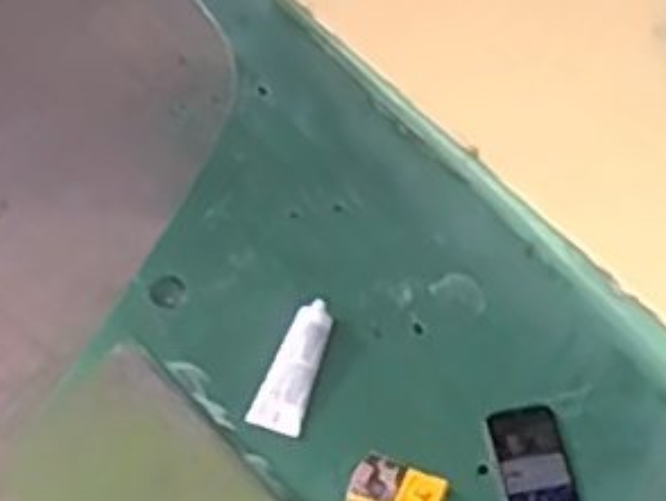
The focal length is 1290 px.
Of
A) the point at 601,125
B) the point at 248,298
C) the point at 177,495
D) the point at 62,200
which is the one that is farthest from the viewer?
the point at 62,200

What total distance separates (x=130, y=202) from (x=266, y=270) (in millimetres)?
429

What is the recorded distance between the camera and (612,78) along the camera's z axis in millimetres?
1576

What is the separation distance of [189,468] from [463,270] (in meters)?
0.359

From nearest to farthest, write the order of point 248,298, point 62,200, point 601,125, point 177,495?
1. point 177,495
2. point 248,298
3. point 601,125
4. point 62,200

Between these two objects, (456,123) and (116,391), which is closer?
(116,391)

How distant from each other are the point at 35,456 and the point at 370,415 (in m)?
0.335

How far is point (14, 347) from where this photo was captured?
5.354ft

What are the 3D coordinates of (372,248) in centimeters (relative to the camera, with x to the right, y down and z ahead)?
(4.3, -0.2, 139.1)

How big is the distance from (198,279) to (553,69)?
0.542m

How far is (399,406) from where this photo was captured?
51.08 inches

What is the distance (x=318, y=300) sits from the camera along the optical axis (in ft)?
4.413

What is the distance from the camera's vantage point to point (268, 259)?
1.385 meters

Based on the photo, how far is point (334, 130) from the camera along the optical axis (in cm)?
147.4

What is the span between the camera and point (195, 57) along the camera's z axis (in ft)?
6.310

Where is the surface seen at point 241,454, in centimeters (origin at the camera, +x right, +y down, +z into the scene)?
(-9.1, 20.2, 126.6)

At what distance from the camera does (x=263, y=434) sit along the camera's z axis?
1.283m

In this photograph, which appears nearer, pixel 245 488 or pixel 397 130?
pixel 245 488

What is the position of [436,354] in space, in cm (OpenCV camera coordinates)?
(10.7, 10.8, 132.6)

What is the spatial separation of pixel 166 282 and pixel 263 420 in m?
0.190

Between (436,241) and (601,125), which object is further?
(601,125)

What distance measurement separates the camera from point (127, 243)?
1.709 meters

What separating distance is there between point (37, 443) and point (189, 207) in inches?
11.87
